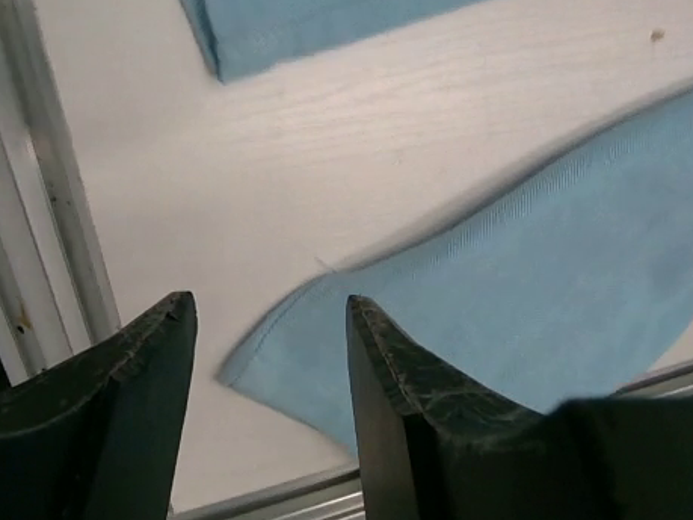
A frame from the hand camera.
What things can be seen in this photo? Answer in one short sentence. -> Light blue fabric, a pale flat surface, metal rails along its edges and two dark gripper fingers can be seen.
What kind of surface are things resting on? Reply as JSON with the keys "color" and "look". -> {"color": "off-white", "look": "flat, with a faint wood grain"}
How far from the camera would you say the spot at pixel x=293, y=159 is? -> approximately 23.6 cm
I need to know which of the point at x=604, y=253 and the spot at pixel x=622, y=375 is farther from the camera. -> the spot at pixel x=622, y=375
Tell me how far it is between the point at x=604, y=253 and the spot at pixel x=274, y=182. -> approximately 18.7 cm
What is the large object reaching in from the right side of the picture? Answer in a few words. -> A piece of light blue fabric
